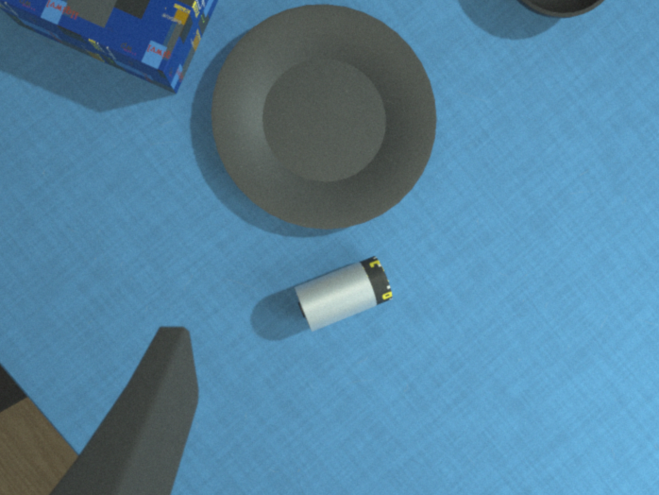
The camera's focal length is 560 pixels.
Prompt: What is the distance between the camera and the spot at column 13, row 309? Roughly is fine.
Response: 15 inches.

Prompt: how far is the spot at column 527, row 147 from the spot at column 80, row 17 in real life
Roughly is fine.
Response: 13 inches.

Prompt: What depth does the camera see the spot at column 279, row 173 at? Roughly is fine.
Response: 16 inches.

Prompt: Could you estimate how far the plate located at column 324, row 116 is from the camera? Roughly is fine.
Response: 16 inches.

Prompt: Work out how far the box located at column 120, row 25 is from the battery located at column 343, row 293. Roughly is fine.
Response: 9 inches.

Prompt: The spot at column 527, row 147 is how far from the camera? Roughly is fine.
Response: 17 inches.

